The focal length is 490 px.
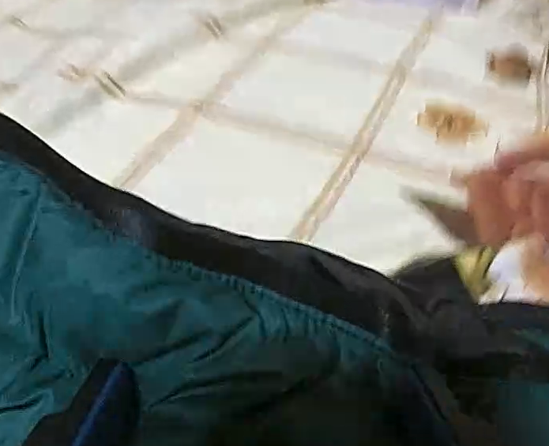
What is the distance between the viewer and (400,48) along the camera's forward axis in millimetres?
353

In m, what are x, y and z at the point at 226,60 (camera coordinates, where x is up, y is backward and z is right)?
(0.122, -0.348, -0.036)

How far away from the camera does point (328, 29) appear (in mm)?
377

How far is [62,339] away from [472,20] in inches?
16.37

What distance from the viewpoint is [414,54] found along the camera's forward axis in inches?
13.71

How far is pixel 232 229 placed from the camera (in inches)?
9.45

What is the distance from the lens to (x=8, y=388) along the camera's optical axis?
123mm

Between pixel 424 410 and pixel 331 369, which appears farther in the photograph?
pixel 331 369

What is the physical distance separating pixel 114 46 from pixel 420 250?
0.28 metres

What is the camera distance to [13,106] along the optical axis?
1.034ft

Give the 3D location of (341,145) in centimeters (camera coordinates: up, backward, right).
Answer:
(4.5, -27.9, 3.9)

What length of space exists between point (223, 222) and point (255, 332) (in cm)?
11.2

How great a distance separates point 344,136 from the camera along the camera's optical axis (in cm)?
28.5

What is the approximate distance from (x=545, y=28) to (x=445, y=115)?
303mm

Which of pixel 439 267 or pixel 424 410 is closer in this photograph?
pixel 424 410

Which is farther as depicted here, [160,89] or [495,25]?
[495,25]

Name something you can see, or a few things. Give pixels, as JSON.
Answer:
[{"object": "jacket", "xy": [141, 304]}]

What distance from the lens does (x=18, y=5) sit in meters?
0.46
